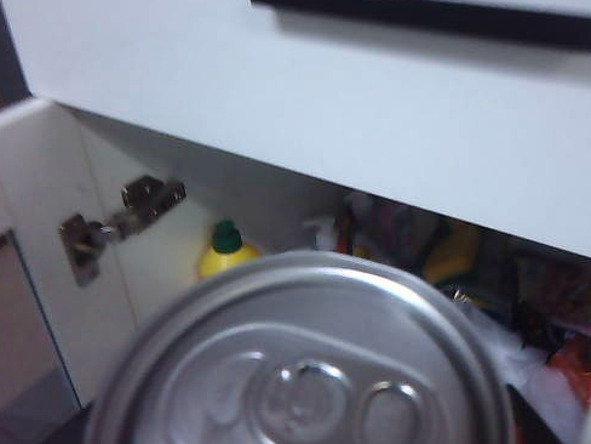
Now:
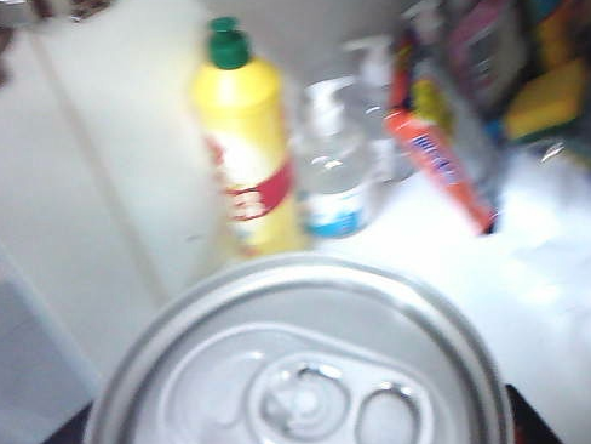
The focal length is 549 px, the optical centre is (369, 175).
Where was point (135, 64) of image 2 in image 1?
[167, 254]
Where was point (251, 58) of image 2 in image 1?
[242, 244]
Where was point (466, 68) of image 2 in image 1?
[393, 233]
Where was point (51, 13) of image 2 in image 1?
[128, 233]
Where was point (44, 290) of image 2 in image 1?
hidden
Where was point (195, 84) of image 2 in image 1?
[203, 260]
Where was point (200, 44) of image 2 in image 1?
[207, 235]
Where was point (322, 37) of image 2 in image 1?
[287, 218]
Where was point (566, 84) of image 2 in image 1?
[464, 244]
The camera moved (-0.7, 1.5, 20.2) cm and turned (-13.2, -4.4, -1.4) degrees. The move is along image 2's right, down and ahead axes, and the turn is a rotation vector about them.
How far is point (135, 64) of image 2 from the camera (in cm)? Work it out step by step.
Match in image 1: (167, 254)
Lens distortion: small
With the camera's turn undone = (167, 254) rotated by (13.2, 4.4, 1.4) degrees = (214, 122)
Disparity in x = 214 - 135 = 79 px
Pixels from centre = 214 - 369 = -155 px
Depth = (focal length × move right - pixels from centre × move ahead) / disparity = (549 × (-0.7) - (-155) × 20.2) / 79 = (-384.3 - (-3131)) / 79 = 2746.7 / 79 = 34.8 cm
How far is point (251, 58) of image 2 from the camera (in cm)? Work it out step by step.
Match in image 1: (242, 244)
Lens distortion: small
With the camera's turn undone = (242, 244) rotated by (13.2, 4.4, 1.4) degrees = (286, 114)
Disparity in y = 114 - 58 = 56 px
Pixels from centre = 114 - 175 = -61 px
Depth = (focal length × move down - pixels from centre × move ahead) / disparity = (549 × 1.5 - (-61) × 20.2) / 56 = (823.5 - (-1232.2)) / 56 = 2055.7 / 56 = 36.7 cm
